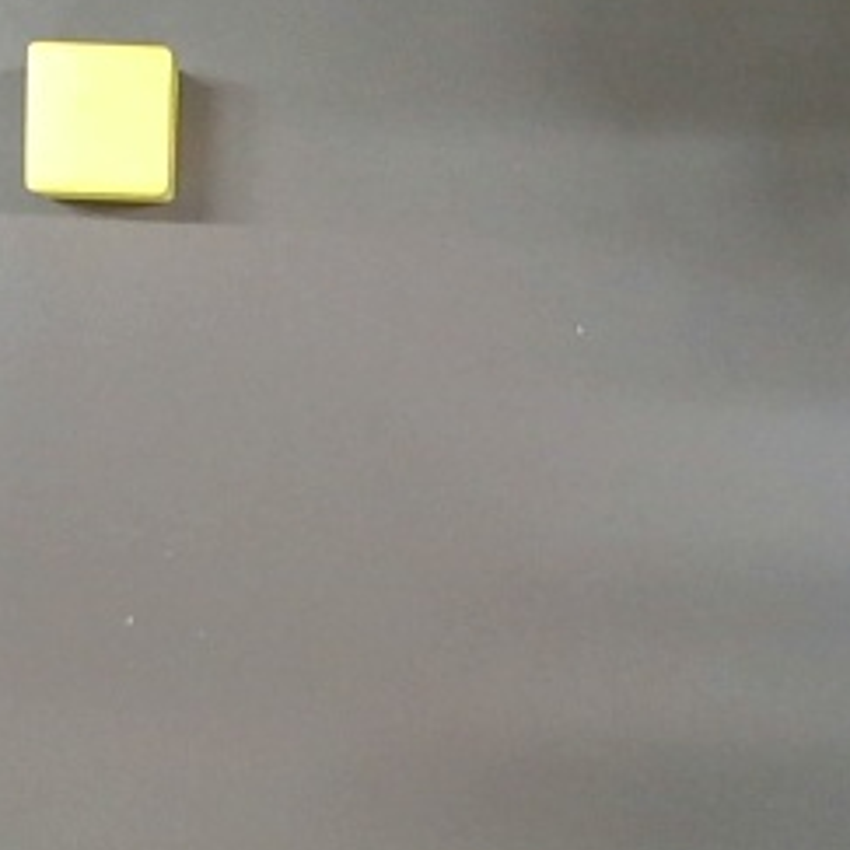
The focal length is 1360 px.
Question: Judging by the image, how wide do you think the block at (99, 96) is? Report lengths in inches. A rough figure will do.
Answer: Roughly 2 in.

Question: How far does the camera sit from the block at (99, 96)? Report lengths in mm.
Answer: I'd say 461 mm.

